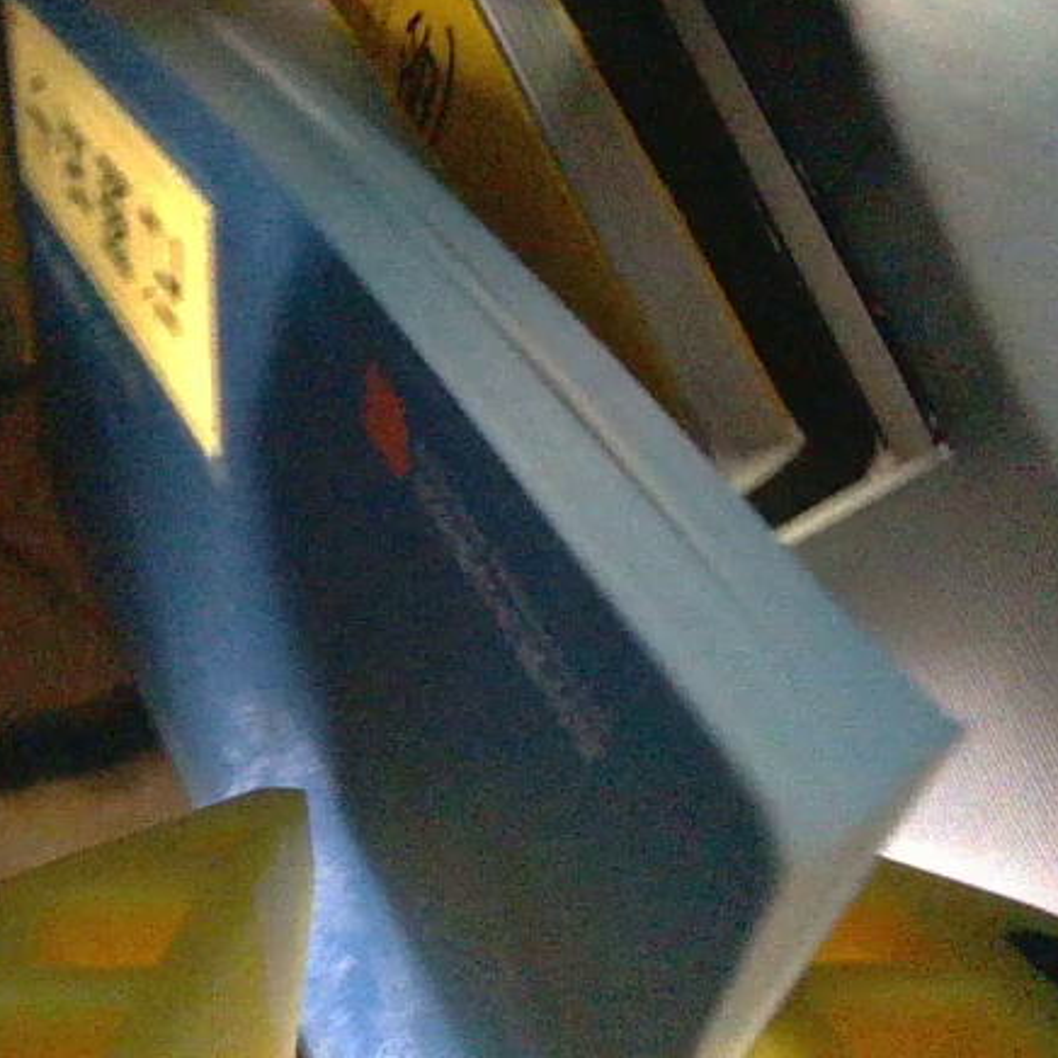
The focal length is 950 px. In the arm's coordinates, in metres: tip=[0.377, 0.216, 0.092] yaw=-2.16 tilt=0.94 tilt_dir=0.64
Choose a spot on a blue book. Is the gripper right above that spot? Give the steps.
Blue book: at (469, 695)
Where the gripper would land: (461, 838)
Offset right in the image: about 0.012 m
Offset up in the image: about 0.020 m
Image right, in the arm's axes = (cos(yaw), sin(yaw)) = (cos(-2.16), sin(-2.16)) = (-0.556, -0.831)
Image up, in the arm's axes = (-sin(yaw), cos(yaw)) = (0.831, -0.556)
Move = offset right * image right + offset up * image up = 0.012 * (-0.556, -0.831) + 0.020 * (0.831, -0.556) = (0.010, -0.021) m
Goal = tip + move = (0.377, 0.216) + (0.010, -0.021) = (0.387, 0.195) m
Distance to move = sqrt(0.010^2 + (-0.021)^2) = 0.023 m
Lined up (within 0.02 m)? 0.023 >= 0.02, so no
